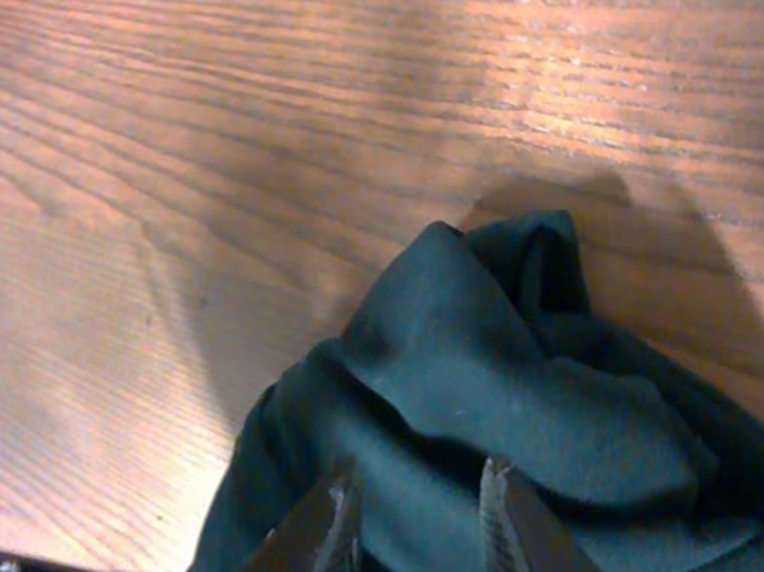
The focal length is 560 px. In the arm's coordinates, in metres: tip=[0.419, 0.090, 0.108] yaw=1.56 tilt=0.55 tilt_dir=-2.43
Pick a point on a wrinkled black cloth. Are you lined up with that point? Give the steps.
Wrinkled black cloth: pixel (474, 367)
Where the gripper would land: (500, 425)
Gap right in the picture ≈ -0.007 m
Gap up in the picture ≈ 0.015 m
Picture right, in the arm's axes = (cos(yaw), sin(yaw)) = (cos(1.56), sin(1.56)) = (0.011, 1.000)
Picture up, in the arm's axes = (-sin(yaw), cos(yaw)) = (-1.000, 0.011)
Move = gap right × picture right + gap up × picture up = -0.007 × (0.011, 1.000) + 0.015 × (-1.000, 0.011) = (-0.015, -0.007) m
Goal = tip + move = (0.419, 0.090) + (-0.015, -0.007) = (0.404, 0.083) m
Distance to move = √((-0.015)² + (-0.007)²) = 0.017 m
Lined up (within 0.02 m)? 0.017 < 0.02, so yes
